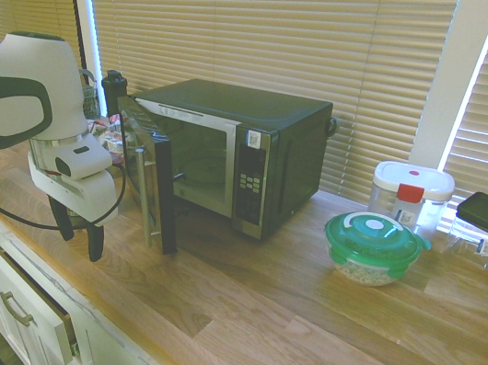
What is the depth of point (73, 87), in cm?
48.8
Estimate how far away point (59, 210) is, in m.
0.632
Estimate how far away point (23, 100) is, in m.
0.429
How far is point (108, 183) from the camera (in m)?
0.521
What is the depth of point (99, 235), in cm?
59.2
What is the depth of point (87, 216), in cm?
54.1
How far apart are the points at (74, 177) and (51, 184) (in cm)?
11.8
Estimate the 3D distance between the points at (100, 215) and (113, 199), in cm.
2.9
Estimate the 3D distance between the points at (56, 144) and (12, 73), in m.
0.106
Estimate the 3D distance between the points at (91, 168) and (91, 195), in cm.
3.6
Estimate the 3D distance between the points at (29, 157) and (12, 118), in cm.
18.7
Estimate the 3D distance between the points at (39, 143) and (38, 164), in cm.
3.5
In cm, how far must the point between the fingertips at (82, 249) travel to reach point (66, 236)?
4.2
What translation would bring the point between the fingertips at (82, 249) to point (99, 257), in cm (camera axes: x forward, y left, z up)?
-2.7, -3.8, -1.0
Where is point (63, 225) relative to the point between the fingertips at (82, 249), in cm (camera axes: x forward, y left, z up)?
0.0, 3.4, 4.2
